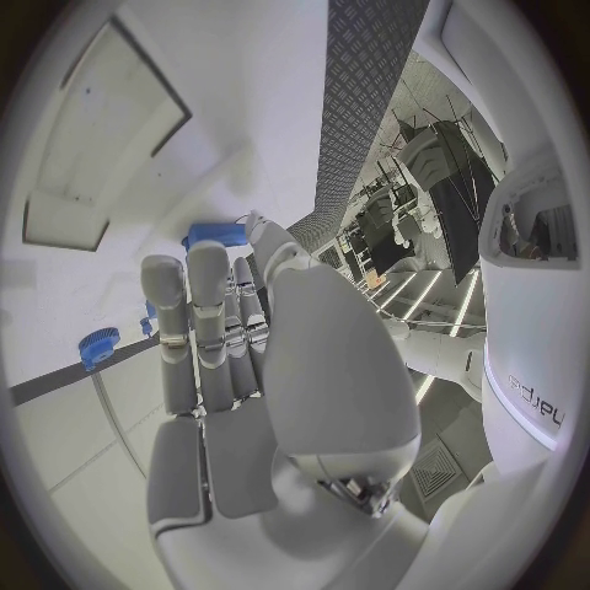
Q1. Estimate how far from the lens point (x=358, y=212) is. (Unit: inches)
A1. 93.4 in

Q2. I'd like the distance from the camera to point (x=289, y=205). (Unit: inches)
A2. 6.8 in

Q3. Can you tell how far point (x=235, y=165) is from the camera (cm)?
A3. 8.4 cm

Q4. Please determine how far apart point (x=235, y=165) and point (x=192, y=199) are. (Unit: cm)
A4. 3.2 cm

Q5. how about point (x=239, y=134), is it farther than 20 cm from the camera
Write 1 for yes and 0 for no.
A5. 0

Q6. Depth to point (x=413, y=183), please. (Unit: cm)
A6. 159.8 cm

